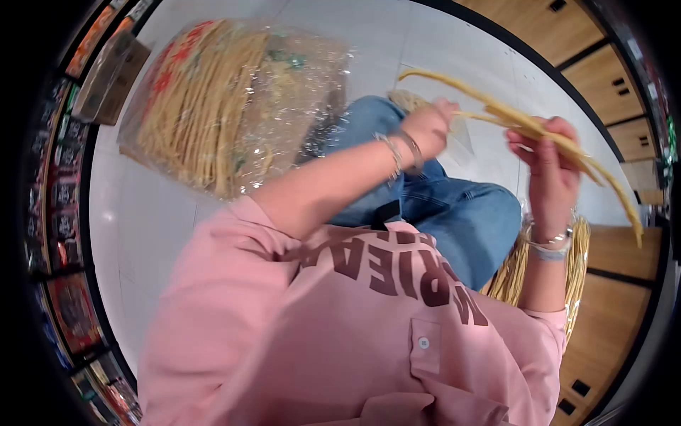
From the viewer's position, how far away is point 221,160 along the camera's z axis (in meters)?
0.322

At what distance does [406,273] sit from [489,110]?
0.188m

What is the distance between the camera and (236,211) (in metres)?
0.181

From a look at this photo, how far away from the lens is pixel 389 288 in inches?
7.46

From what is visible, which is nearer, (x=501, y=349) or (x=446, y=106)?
(x=501, y=349)

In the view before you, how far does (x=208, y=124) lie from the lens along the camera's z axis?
31.0 centimetres

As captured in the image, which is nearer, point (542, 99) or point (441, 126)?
point (441, 126)

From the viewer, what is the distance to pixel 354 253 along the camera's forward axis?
0.203 metres

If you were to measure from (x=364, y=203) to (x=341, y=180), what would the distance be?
19.6cm

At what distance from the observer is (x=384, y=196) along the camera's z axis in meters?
0.431

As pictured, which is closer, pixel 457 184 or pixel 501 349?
pixel 501 349

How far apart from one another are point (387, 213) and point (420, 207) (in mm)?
164

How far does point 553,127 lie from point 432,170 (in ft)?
1.482

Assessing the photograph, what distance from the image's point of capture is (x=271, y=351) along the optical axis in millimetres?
93

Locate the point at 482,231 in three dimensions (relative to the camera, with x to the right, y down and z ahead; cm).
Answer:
(28.1, 4.4, 42.1)

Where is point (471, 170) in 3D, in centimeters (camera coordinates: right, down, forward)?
(42.0, -14.7, 69.9)

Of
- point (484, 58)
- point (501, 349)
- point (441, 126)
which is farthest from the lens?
point (484, 58)

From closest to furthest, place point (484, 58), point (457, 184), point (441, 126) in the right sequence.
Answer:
point (441, 126) < point (457, 184) < point (484, 58)

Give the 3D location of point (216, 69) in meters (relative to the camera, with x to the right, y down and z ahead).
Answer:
(-0.268, -0.276, 0.292)

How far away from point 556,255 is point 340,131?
0.380m

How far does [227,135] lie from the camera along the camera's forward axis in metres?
0.329

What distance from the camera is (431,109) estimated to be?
26.0cm

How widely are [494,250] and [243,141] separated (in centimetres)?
56.9
